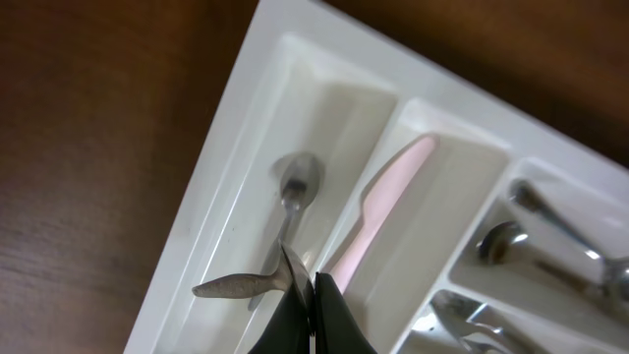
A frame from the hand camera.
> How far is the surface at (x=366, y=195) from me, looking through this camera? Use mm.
Estimated at 245 millimetres.
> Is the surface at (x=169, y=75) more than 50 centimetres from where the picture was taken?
No
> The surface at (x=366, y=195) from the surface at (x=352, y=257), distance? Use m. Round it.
roughly 0.05 metres
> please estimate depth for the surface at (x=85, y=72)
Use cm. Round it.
Roughly 21 centimetres.
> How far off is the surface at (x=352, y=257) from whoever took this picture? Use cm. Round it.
Somewhere near 26 centimetres.
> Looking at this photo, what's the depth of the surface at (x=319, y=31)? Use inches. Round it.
That's 7 inches.
